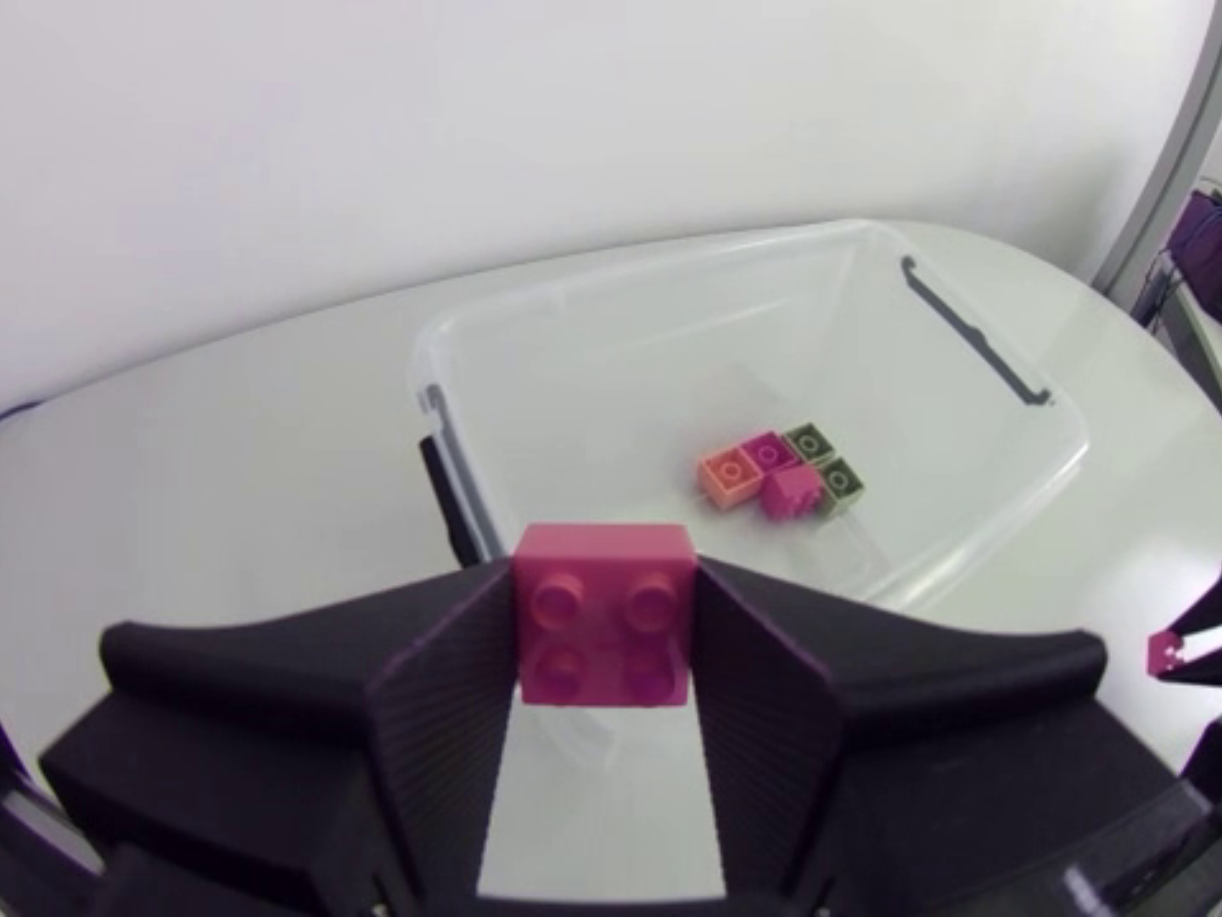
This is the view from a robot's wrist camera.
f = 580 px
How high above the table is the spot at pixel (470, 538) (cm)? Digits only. 16.1
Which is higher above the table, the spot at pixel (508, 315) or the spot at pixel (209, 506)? spot at pixel (508, 315)
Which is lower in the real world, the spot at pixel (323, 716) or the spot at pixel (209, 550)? spot at pixel (209, 550)
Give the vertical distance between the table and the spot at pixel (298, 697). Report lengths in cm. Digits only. 28.9
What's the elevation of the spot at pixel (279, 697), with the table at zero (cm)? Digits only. 28.9
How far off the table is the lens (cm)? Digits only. 33.3
